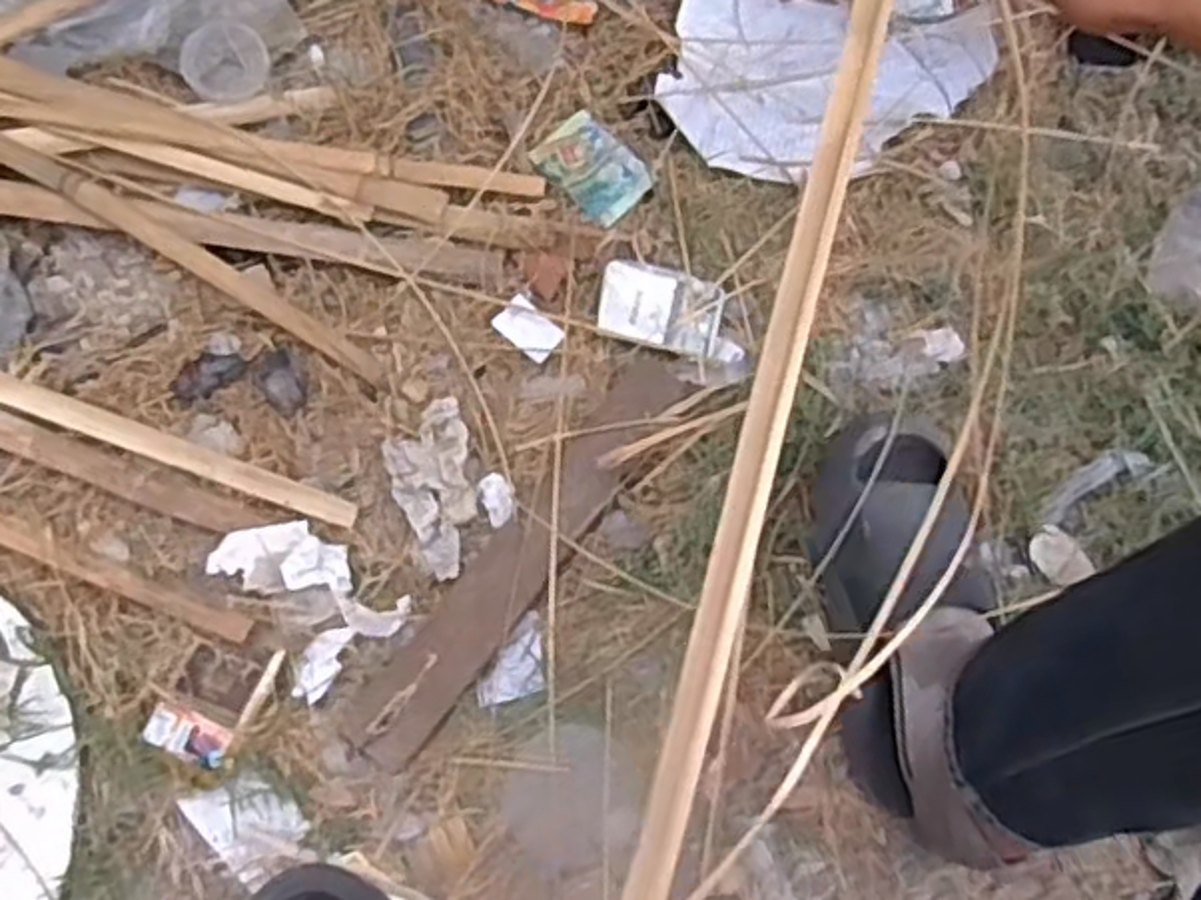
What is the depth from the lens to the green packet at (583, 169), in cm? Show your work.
Edge pixels: (553, 129), (633, 211)
Real size across the line of sight ≈ 9.8 cm
Size in the image = √((633 - 553)² + (211 - 129)²) = 115 px
Focal length ≈ 1130 px
Distance from the camera = focal length × real size / size in the image = 1130 × 9.8 / 115 = 96.3 cm
